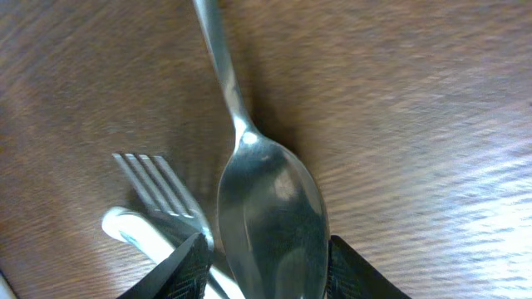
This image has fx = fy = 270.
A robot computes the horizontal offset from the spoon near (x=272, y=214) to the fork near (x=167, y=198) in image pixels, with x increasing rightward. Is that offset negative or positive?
negative
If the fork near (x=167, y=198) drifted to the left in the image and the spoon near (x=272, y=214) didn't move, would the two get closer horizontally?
no
